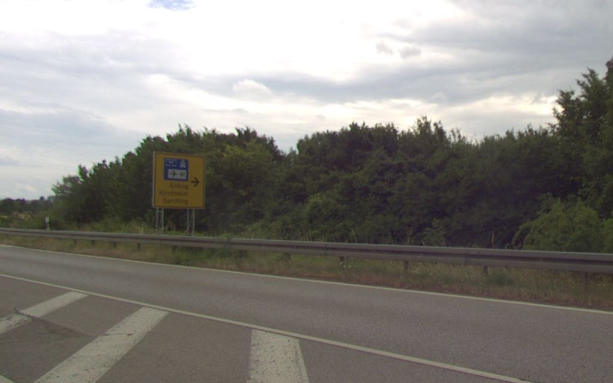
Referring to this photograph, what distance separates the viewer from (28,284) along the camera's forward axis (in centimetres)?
1420

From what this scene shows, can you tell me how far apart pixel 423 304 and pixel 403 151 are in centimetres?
2220

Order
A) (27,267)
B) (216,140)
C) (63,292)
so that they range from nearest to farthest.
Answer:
1. (63,292)
2. (27,267)
3. (216,140)

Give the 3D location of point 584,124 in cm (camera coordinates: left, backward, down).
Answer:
(-1132, -2318, -266)

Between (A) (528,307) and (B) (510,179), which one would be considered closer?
(A) (528,307)

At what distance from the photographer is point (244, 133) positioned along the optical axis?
1626 inches

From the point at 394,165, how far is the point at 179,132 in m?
18.6

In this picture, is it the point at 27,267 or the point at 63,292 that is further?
the point at 27,267

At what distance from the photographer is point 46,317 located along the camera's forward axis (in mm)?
9350

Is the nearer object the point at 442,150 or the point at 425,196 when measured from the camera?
the point at 425,196

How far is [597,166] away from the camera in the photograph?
19229 mm

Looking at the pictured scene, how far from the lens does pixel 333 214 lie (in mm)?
27549

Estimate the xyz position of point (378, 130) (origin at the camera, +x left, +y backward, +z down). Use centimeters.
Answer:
(-397, -3251, -319)

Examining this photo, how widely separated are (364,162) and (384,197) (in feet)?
15.6

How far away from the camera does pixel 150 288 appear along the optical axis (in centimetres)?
1272

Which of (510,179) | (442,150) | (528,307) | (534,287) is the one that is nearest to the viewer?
(528,307)

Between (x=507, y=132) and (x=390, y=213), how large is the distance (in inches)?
306

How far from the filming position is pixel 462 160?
941 inches

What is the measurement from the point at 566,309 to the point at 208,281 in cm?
797

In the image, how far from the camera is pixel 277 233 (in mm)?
28753

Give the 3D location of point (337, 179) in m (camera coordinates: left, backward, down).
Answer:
(-1.58, -29.30, -0.59)

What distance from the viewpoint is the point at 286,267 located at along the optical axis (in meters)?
14.6

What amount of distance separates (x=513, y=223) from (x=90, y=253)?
50.7 ft
